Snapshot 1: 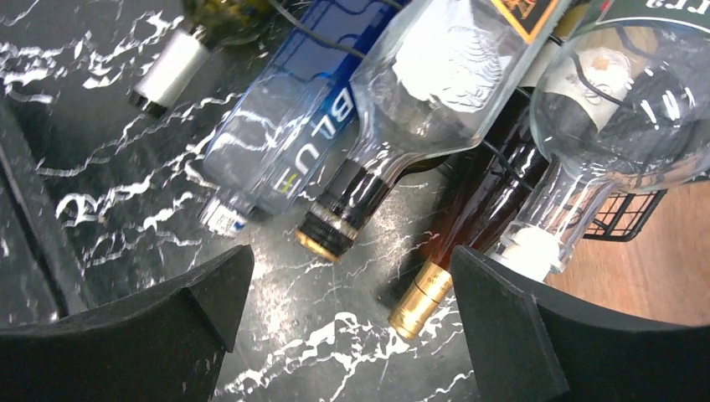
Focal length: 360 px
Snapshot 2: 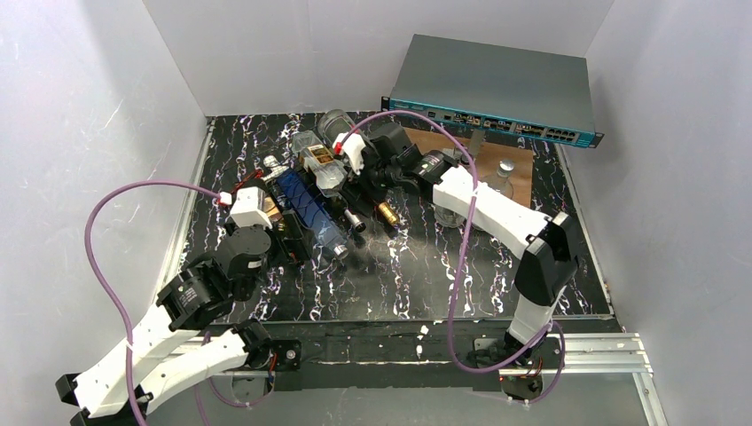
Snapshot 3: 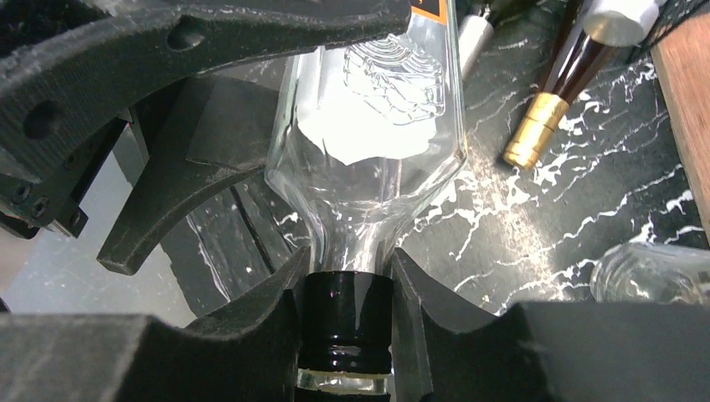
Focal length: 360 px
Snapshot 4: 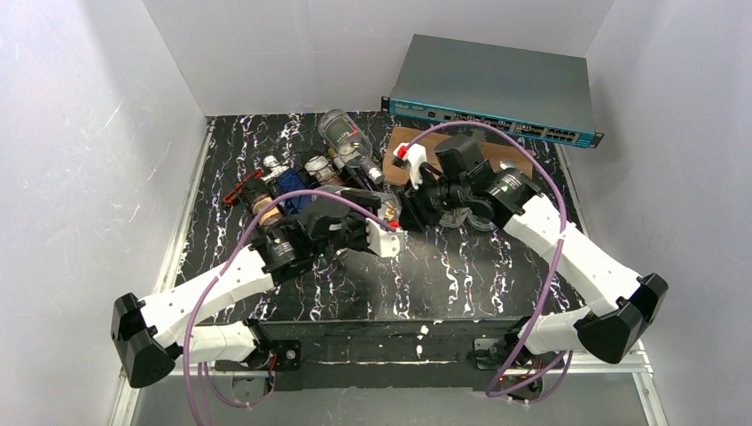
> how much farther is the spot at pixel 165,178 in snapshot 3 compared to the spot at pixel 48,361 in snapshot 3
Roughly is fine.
Approximately 0.12m
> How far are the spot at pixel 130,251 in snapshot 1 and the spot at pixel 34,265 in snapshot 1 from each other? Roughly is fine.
Approximately 0.09m
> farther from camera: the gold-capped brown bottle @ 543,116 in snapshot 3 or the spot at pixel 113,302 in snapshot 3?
The spot at pixel 113,302 in snapshot 3
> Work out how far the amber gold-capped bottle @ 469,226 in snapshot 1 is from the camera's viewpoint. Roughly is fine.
Approximately 0.29m
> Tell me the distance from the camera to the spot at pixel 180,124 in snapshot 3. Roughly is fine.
Approximately 0.16m
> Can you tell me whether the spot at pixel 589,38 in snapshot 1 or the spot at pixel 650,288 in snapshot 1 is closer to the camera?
The spot at pixel 589,38 in snapshot 1
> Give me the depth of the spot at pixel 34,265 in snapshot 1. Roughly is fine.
Approximately 0.33m
